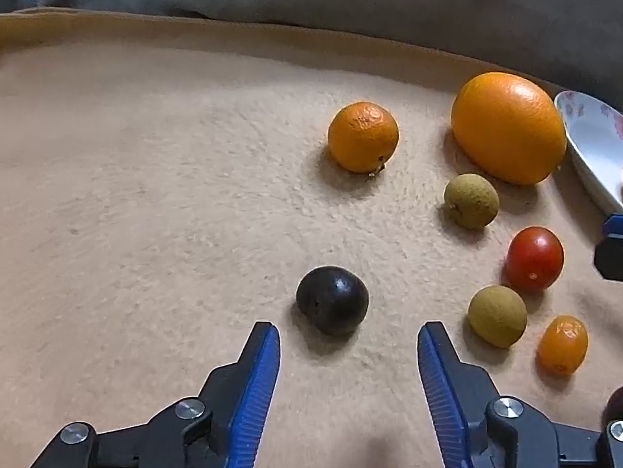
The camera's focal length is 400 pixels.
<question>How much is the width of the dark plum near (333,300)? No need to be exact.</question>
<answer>It measures about 1 inch.</answer>
